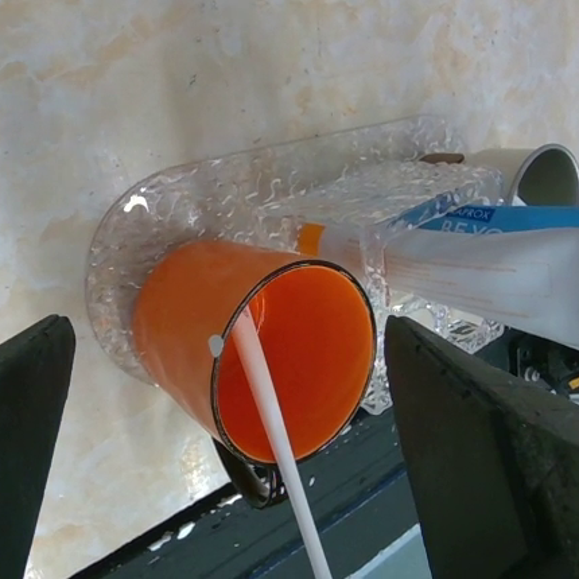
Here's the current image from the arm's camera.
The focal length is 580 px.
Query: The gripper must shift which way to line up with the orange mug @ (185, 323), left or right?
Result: left
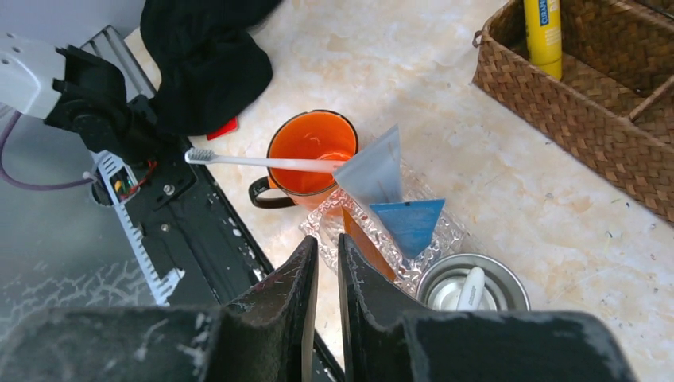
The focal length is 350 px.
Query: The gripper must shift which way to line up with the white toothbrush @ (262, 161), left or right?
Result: left
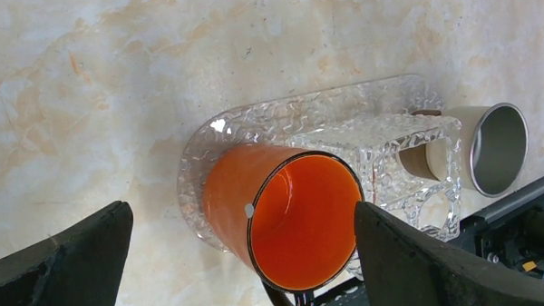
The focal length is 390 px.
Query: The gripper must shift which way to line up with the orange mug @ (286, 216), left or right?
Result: right
